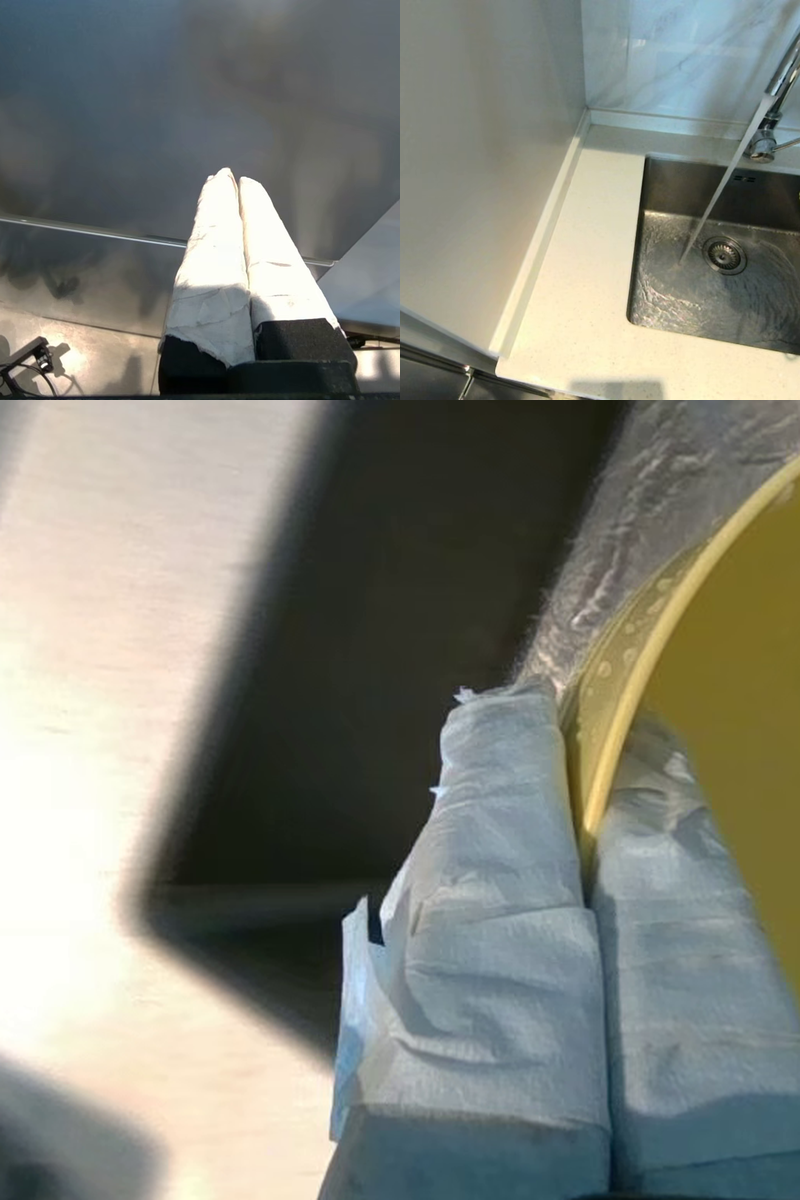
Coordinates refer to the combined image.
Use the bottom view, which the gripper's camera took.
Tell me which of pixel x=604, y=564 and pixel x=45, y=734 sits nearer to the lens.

pixel x=45, y=734

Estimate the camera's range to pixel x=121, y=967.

38.9 centimetres

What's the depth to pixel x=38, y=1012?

40.7 centimetres

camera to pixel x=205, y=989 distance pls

37.1 centimetres

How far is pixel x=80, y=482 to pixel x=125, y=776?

12.7 centimetres

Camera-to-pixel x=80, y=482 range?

41.9 centimetres

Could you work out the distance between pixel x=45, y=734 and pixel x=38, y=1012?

11.2 centimetres

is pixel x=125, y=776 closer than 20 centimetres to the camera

no

